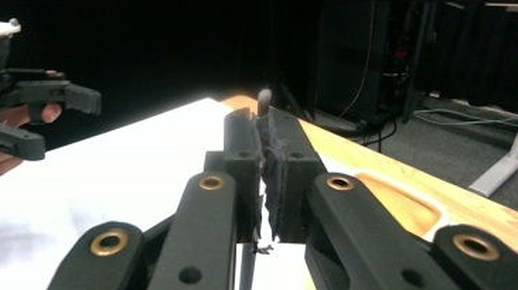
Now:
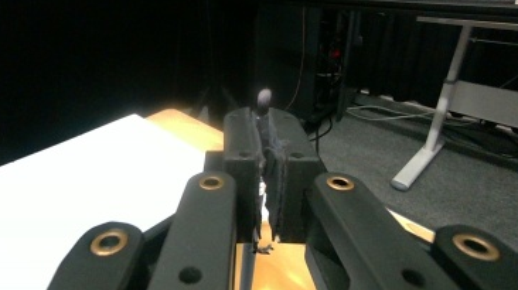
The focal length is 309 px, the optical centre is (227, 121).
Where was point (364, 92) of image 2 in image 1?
[433, 95]
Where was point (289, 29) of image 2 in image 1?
[354, 25]
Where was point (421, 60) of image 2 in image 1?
[506, 59]
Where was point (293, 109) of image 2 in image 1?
[354, 109]
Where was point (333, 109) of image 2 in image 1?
[398, 111]
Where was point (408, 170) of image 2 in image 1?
[487, 179]
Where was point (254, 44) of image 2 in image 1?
[317, 41]
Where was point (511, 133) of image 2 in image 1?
out of view
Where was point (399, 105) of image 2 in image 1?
[476, 110]
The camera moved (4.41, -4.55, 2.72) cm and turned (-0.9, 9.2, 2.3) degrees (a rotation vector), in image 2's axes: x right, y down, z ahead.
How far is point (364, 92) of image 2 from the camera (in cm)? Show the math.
In image 1: (433, 95)
Lens distortion: small
Corrected for the turn = (433, 95) rotated by (0.9, -9.2, -2.3) degrees = (367, 86)
Disparity in y = 86 - 92 = -6 px, too small to triangulate
Depth ~ 220.7 cm
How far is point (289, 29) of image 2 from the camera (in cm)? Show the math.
In image 1: (354, 25)
Lens distortion: small
Corrected for the turn = (354, 25) rotated by (0.9, -9.2, -2.3) degrees = (296, 21)
Disparity in y = 21 - 29 = -8 px, too small to triangulate
Depth ~ 151.8 cm
